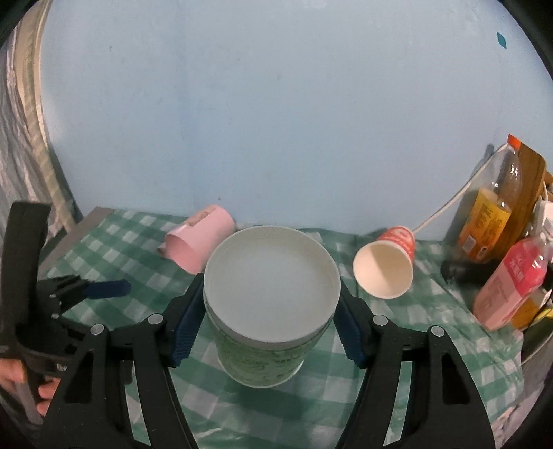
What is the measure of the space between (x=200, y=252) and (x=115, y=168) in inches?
12.96

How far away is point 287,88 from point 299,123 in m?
0.055

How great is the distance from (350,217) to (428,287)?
0.188 m

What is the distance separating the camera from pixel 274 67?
23.8cm

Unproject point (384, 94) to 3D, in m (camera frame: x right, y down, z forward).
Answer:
(0.166, -0.185, 0.229)

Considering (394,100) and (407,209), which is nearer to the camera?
(394,100)

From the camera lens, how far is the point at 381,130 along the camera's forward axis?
26.3 cm

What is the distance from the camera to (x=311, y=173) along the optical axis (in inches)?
12.99

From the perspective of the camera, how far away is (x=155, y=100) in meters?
0.287

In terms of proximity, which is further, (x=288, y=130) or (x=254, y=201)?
(x=254, y=201)

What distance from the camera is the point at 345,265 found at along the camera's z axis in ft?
1.040

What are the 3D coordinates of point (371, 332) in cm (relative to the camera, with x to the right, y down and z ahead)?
(4.1, 4.3, 7.0)

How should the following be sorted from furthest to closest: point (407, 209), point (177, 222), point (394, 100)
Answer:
point (177, 222) > point (407, 209) > point (394, 100)

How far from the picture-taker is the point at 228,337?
0.081m

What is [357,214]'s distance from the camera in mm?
358

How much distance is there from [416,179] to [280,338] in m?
0.353

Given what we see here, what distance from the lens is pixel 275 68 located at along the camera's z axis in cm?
23.8
